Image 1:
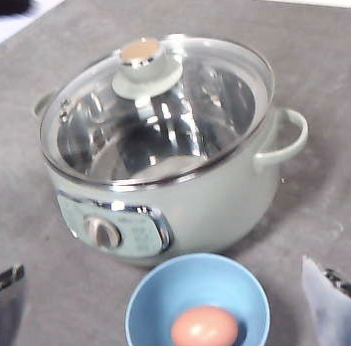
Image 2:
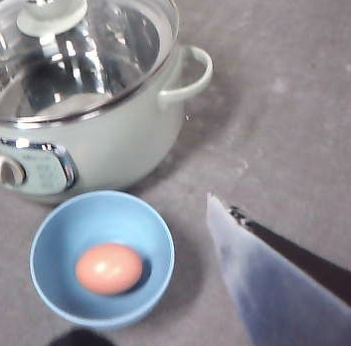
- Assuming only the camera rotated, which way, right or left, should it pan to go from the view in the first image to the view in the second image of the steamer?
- right
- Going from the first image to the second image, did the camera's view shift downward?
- yes
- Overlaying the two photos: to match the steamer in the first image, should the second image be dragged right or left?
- right
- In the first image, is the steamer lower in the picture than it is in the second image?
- yes
